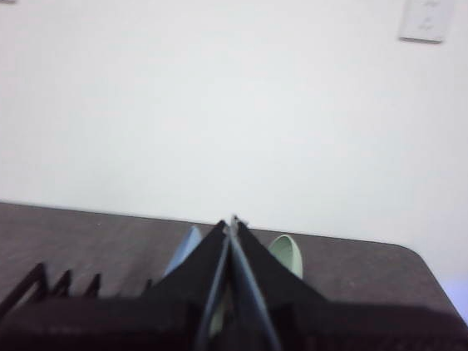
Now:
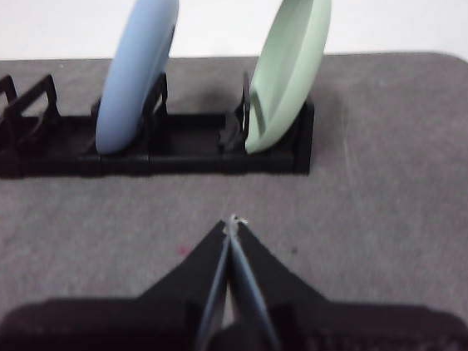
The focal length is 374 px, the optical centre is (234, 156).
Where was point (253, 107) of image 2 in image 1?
hidden
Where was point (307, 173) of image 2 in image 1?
out of view
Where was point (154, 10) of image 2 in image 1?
hidden
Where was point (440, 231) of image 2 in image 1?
out of view
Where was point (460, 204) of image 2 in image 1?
out of view
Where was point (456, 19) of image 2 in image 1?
[427, 227]
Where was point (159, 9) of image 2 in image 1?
hidden
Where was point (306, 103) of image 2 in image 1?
hidden
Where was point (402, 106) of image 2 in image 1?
hidden
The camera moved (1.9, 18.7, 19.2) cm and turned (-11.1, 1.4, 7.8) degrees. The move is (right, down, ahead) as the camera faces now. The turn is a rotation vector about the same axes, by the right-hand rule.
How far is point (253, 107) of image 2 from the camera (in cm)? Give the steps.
In image 1: hidden, so can't triangulate
Estimated depth ≈ 45.5 cm
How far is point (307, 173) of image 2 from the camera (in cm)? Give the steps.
In image 1: out of view, so can't triangulate
Estimated depth ≈ 38.9 cm
